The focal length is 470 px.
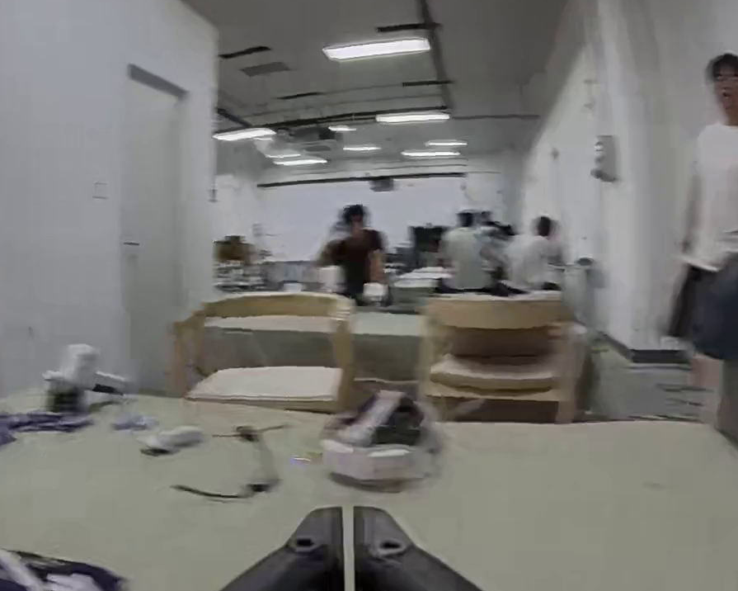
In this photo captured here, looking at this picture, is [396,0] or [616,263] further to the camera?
[396,0]

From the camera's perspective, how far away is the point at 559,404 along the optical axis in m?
1.557

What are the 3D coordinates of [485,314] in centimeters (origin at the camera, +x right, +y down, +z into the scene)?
(38.2, 6.2, 151.0)

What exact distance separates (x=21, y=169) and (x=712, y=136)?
3.430 m

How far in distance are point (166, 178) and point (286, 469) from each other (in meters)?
3.292

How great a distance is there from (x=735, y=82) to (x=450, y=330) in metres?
1.705

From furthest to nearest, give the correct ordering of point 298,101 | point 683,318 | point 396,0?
point 298,101 → point 396,0 → point 683,318

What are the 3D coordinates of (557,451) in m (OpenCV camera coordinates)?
(0.382, 0.309, 0.863)

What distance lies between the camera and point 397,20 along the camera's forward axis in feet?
22.375

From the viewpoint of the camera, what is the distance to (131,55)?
9.228ft

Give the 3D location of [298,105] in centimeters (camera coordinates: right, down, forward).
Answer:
(-130.2, -356.4, 827.2)

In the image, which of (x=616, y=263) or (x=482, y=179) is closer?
(x=616, y=263)

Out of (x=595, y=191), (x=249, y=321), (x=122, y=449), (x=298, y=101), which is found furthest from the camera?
(x=298, y=101)

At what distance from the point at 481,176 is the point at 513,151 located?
67.3 centimetres

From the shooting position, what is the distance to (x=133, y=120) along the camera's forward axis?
9.900 ft

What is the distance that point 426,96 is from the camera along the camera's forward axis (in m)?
7.723

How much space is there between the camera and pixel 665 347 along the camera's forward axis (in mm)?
3340

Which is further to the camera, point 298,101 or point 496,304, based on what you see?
point 298,101

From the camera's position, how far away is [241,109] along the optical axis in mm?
8565

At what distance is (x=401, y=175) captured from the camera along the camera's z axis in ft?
24.173

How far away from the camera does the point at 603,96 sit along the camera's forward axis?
3802mm

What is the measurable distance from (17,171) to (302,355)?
6.073 ft

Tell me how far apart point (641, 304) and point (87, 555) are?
3880 millimetres
